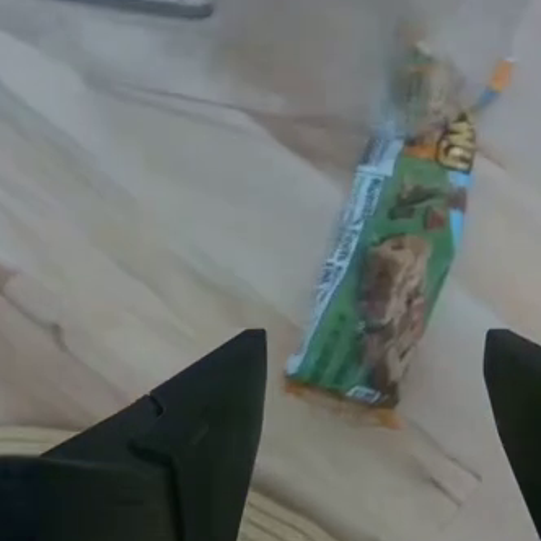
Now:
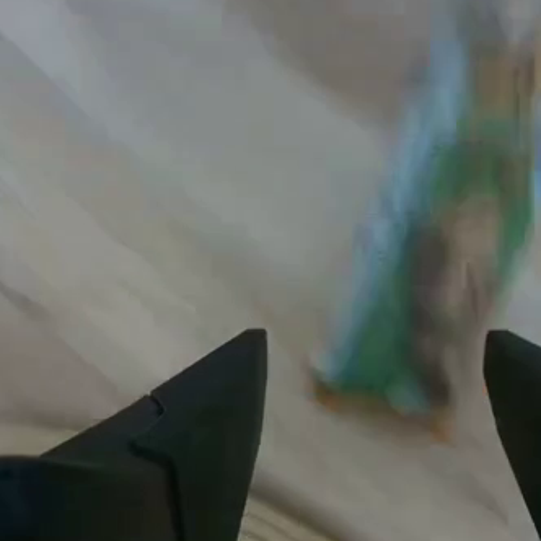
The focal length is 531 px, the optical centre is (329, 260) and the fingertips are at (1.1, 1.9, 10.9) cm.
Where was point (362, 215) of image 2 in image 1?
[322, 251]
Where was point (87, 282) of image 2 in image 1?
[98, 308]
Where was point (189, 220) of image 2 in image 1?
[183, 255]
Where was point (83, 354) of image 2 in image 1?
[96, 369]
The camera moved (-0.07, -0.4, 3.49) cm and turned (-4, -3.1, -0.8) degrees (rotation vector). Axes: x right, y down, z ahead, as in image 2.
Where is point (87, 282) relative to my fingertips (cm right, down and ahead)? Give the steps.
Same point in image 1: (98, 308)
Lens distortion: small
With the camera's turn undone = (98, 308) rotated by (4, 3.1, 0.8) degrees = (132, 267)
Parallax in x = 132 - 87 = 45 px
Pixels from centre = 132 - 329 = -197 px
Depth = (focal length * move right - pixels from centre * move ahead) / parallax = (531 * (-0.07) - (-197) * 3.49) / 45 = (-37.17 - (-687.53)) / 45 = 650.36 / 45 = 14.5 cm
Right of the camera = (x - centre x) * depth / focal length = (87 - 329) * 14.5 / 531 = -6.6 cm
Down from the camera = (y - centre y) * depth / focal length = (282 - 260) * 14.5 / 531 = 0.6 cm
Offset = (right, down, depth) - fingertips = (-6.6, 0.6, 14.5) - (1.1, 1.9, 10.9) = (-7.7, -1.3, 3.6) cm
If I closed now, would that point be between the fingertips? no
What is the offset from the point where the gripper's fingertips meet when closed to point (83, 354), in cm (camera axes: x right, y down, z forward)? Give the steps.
Same point in image 1: (96, 369)
Lens distortion: small
With the camera's turn undone = (96, 369) rotated by (4, 3.1, 0.8) degrees = (131, 326)
Parallax in x = 131 - 83 = 48 px
Pixels from centre = 131 - 329 = -198 px
Depth = (focal length * move right - pixels from centre * move ahead) / parallax = (531 * (-0.07) - (-198) * 3.49) / 48 = (-37.17 - (-691.02)) / 48 = 653.85 / 48 = 13.6 cm
Right of the camera = (x - centre x) * depth / focal length = (83 - 329) * 13.6 / 531 = -6.3 cm
Down from the camera = (y - centre y) * depth / focal length = (354 - 260) * 13.6 / 531 = 2.4 cm
Offset = (right, down, depth) - fingertips = (-6.3, 2.4, 13.6) - (1.1, 1.9, 10.9) = (-7.4, 0.5, 2.7) cm
If I closed now, would that point be between the fingertips? no
